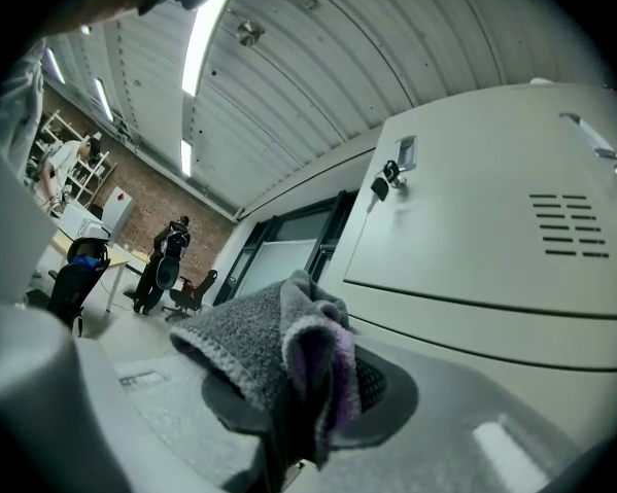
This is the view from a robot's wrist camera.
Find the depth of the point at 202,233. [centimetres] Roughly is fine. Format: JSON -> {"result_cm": 369}
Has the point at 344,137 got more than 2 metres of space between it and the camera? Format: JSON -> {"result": false}
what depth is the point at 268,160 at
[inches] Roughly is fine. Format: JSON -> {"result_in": 85}
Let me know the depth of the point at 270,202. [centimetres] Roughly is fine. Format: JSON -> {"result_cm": 270}
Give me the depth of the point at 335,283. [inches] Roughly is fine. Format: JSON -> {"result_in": 7}
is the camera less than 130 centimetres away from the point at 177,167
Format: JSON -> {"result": false}
